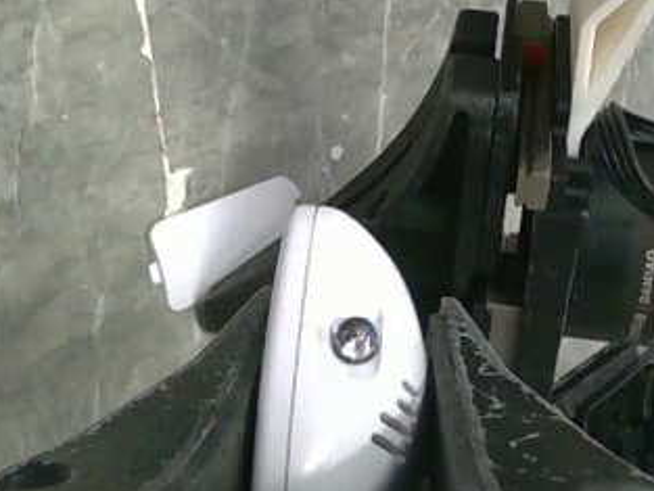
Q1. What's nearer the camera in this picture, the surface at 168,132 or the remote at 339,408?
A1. remote at 339,408

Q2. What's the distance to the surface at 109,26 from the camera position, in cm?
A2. 26.1

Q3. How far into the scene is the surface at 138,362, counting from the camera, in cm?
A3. 26.2

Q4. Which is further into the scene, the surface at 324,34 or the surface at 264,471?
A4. surface at 324,34

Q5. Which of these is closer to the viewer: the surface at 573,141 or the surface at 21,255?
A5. surface at 573,141

